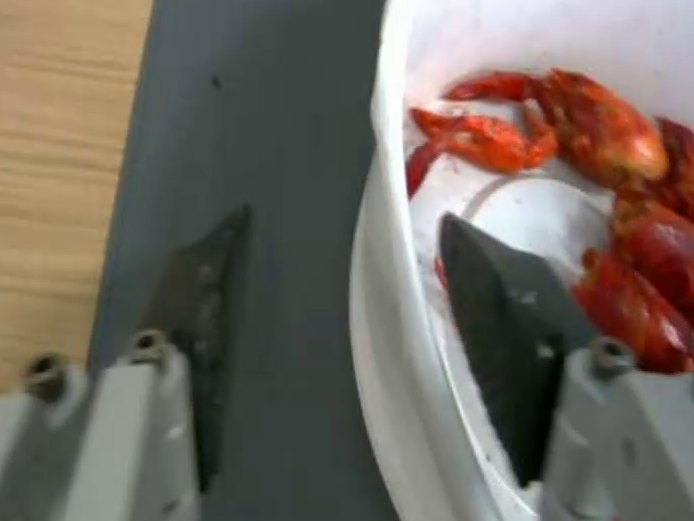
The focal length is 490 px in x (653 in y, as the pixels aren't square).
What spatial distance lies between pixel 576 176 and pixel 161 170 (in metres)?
0.176

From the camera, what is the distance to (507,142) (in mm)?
207

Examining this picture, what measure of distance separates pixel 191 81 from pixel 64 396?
150 millimetres

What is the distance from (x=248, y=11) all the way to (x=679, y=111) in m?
0.194

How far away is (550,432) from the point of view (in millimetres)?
95

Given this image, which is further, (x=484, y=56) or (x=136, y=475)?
(x=484, y=56)

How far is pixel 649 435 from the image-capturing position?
0.233 ft

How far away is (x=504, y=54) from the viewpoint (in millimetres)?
217

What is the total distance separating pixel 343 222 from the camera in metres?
0.209

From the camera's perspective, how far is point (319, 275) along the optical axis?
0.198m

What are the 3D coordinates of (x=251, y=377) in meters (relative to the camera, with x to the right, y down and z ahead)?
(-0.035, 0.032, 0.177)

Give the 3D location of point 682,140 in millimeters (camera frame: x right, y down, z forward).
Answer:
(140, -38, 216)

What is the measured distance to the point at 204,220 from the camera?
189mm

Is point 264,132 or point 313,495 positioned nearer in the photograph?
point 313,495

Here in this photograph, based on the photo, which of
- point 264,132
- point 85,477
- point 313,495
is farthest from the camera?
point 264,132

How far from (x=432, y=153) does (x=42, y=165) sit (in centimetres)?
15.2

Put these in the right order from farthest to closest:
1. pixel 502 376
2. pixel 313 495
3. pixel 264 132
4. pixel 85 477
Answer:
pixel 264 132, pixel 313 495, pixel 502 376, pixel 85 477

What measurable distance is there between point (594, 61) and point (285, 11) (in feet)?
0.463

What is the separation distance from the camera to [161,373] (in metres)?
0.080

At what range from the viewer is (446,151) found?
0.673ft

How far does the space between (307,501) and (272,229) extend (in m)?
0.079

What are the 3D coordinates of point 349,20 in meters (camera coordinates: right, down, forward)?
(0.001, -0.091, 0.248)
